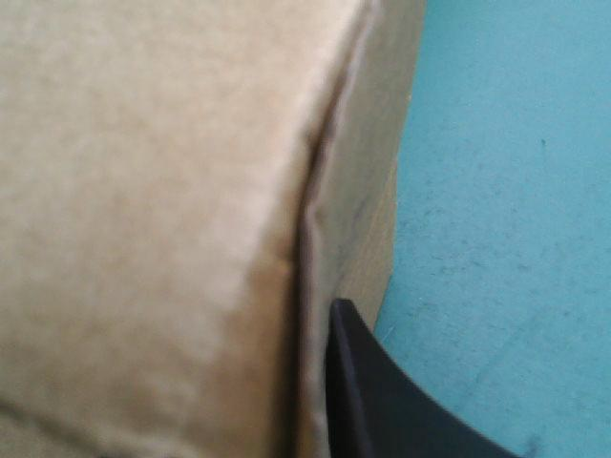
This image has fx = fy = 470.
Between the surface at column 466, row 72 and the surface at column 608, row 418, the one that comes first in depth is the surface at column 608, row 418.
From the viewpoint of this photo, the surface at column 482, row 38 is 277 mm away.
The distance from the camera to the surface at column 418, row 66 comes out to 276 mm.
